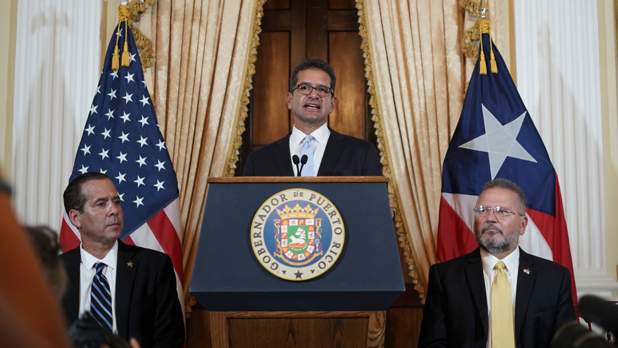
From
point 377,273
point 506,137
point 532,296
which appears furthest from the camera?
point 506,137

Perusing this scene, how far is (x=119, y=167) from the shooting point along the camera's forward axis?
3.76m

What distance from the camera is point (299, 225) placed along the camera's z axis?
6.15 feet

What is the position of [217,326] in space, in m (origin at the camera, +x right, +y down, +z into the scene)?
(-0.31, 0.52, 1.89)

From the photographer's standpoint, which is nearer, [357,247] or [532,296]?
[357,247]

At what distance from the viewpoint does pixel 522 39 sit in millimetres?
4230

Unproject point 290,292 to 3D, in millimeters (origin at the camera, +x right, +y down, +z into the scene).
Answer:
(-61, 380, 1796)

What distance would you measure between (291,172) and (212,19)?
1.82 meters

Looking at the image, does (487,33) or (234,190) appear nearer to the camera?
(234,190)

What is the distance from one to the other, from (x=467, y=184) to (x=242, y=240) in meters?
2.32

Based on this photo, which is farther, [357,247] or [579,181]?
[579,181]

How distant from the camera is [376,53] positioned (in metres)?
4.21

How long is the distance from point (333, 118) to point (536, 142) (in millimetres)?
1584

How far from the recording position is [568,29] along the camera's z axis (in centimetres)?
422

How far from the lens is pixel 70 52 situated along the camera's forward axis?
4.20m

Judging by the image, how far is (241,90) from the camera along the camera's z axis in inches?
164

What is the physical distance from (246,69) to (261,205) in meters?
2.45

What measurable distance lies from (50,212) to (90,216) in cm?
143

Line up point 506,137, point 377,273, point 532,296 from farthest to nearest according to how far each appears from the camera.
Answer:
point 506,137 > point 532,296 > point 377,273

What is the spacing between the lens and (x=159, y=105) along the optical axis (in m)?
4.14

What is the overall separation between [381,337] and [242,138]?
9.60 ft

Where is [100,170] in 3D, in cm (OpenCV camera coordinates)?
(-140, -3, 374)

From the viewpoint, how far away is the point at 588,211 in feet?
13.4
